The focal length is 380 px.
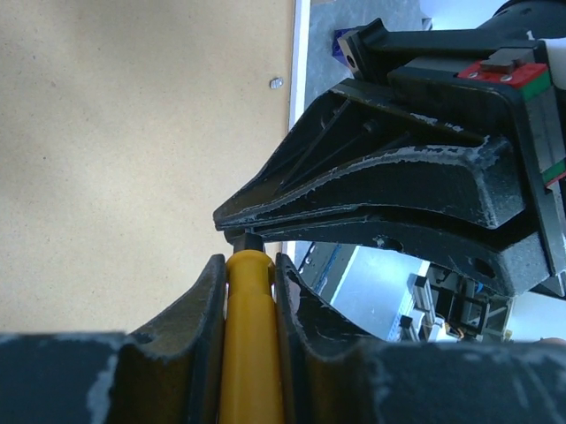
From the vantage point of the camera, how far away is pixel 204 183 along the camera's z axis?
0.317 metres

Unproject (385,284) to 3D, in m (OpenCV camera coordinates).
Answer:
(0.207, 0.149, 0.795)

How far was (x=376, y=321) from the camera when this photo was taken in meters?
0.789

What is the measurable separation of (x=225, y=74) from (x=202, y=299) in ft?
0.867

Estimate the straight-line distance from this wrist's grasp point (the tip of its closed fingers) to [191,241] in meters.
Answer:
0.180

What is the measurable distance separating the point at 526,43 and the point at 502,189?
3.5cm

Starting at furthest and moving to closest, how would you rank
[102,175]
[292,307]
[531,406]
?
1. [102,175]
2. [292,307]
3. [531,406]

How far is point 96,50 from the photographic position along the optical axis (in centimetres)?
22.8

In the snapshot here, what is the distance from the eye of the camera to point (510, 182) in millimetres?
95

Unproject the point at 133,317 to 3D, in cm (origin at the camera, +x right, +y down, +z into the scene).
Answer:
(-11.5, 8.1, 28.6)

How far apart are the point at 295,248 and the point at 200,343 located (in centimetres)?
40.9

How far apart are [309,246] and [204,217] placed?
0.209m

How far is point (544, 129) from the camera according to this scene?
0.299ft

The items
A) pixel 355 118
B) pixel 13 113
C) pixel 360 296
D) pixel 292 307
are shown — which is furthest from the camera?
pixel 360 296

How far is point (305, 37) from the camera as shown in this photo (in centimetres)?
38.3

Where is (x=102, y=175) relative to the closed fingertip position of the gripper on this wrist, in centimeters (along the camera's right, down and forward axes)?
(-10.6, -4.3, 9.4)

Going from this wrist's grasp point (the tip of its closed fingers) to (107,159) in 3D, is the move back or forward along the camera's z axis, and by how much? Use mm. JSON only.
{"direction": "forward", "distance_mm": 96}

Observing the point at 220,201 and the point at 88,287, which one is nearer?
the point at 88,287

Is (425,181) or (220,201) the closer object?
(425,181)

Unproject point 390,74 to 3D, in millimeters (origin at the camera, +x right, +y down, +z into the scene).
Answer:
(34, -43, 123)

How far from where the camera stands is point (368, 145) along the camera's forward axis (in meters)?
0.151

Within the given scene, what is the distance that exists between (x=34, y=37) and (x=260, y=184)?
15.2cm

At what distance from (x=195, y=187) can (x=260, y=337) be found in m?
0.231

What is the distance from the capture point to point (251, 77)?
0.344 meters

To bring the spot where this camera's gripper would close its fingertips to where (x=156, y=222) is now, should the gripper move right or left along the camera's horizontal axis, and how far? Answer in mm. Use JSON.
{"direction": "left", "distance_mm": 84}

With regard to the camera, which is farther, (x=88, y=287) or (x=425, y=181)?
(x=88, y=287)

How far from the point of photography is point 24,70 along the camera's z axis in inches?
7.79
